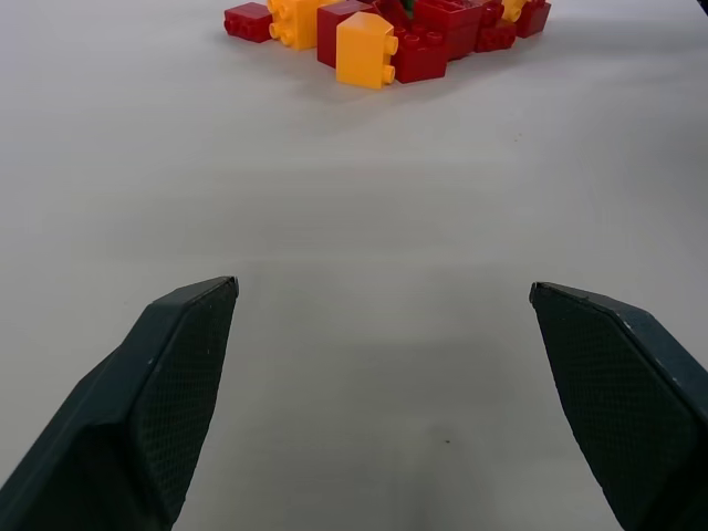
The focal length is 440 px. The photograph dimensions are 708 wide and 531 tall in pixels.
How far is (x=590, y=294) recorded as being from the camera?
0.083 m

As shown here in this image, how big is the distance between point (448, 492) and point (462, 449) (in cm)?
1.0

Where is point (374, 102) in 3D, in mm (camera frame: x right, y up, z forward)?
(11, 88, 232)

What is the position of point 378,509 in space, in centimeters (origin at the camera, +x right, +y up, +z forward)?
(0.5, -5.2, 9.2)

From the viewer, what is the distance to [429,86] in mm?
247

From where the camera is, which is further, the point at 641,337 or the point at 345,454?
the point at 345,454

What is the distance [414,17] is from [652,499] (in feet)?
0.886

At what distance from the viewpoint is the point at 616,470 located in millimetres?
70

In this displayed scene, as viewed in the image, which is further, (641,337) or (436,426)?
(436,426)

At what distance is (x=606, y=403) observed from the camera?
71 millimetres

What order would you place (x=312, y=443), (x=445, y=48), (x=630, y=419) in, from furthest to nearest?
(x=445, y=48) → (x=312, y=443) → (x=630, y=419)

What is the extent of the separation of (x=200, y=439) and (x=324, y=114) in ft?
0.598

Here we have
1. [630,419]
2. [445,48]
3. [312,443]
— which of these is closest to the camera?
[630,419]

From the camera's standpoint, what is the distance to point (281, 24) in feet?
0.902

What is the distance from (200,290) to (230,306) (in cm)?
1.2

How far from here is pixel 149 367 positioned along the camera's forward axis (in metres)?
0.062

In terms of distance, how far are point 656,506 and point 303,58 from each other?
276mm

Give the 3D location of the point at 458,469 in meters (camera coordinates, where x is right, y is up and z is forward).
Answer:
(0.024, -0.045, 0.097)

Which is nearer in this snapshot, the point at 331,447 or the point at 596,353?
the point at 596,353

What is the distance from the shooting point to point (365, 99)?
0.234 meters

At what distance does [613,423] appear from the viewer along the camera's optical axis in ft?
0.228

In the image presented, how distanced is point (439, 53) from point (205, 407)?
0.763 feet

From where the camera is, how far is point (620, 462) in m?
0.069
